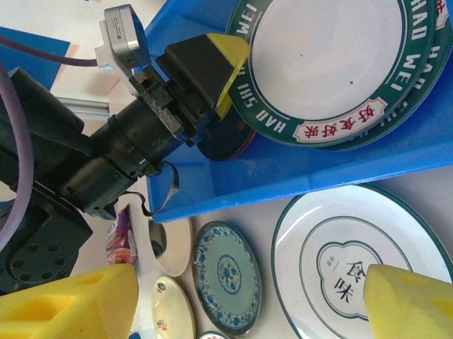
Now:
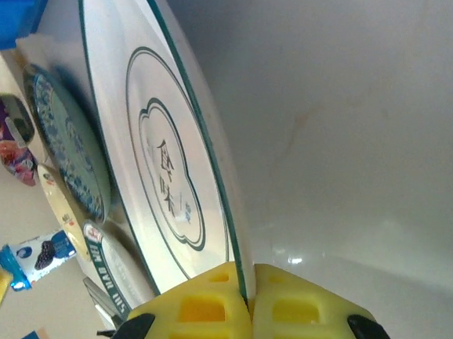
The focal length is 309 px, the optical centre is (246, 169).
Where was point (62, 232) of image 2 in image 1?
[136, 334]
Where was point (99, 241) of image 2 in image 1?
out of view
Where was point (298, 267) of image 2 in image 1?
out of view
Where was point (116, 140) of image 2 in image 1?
[285, 283]
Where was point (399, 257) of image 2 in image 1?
out of view
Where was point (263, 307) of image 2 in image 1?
on the gripper
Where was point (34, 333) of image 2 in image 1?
out of view
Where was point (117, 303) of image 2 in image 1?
out of view
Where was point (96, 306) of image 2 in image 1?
out of view
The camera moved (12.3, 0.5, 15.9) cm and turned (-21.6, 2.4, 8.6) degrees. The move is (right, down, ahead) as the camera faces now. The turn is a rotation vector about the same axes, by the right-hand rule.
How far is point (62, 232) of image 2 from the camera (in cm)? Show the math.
Match in image 1: (136, 334)
Lens distortion: small
Without the rotation = (136, 334) rotated by (21.6, -2.4, -8.6) degrees = (151, 219)
Shift in x = 151 − 62 = 89 px
Pixels from centre = 151 − 246 = -95 px
Depth = (focal length × move right − pixels from centre × move ahead) ÷ shift = (309 × 12.3 − (-95) × 15.9) ÷ 89 = (3800.7 − (-1510.5)) ÷ 89 = 5311.2 ÷ 89 = 59.7 cm
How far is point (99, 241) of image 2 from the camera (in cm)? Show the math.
Match in image 1: out of view, so can't triangulate
Depth by eye ≈ 36.0 cm
